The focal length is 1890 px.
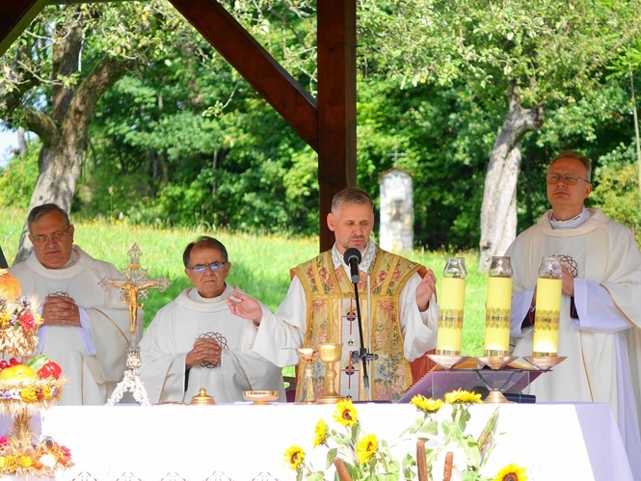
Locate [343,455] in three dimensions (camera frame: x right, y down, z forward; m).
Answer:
(0.07, 0.64, 5.65)

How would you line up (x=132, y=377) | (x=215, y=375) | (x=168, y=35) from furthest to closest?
(x=168, y=35), (x=215, y=375), (x=132, y=377)

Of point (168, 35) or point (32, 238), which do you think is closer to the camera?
point (32, 238)

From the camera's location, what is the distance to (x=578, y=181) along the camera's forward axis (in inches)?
383

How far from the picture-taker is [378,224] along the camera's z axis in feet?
103

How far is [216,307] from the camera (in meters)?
9.64

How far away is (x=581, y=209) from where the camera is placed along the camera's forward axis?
33.3 feet

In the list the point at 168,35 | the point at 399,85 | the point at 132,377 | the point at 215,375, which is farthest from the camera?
the point at 399,85

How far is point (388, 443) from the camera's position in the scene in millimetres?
6405

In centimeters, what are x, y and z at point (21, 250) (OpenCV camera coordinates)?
(-388, 13, 2453)

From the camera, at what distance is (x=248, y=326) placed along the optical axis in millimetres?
8971

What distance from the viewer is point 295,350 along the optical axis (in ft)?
25.7

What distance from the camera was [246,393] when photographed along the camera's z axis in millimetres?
7324

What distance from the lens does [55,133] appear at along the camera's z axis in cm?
2702

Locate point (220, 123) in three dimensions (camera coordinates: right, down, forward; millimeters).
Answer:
(-1715, -1995, 32308)

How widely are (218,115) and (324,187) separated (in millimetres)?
21970

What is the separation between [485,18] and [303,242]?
4.44 m

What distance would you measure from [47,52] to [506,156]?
25.9 feet

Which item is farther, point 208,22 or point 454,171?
point 454,171

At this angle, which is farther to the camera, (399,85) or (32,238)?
(399,85)

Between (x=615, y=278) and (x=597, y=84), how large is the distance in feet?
66.6

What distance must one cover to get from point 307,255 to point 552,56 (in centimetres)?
488

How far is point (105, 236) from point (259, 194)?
4012 mm
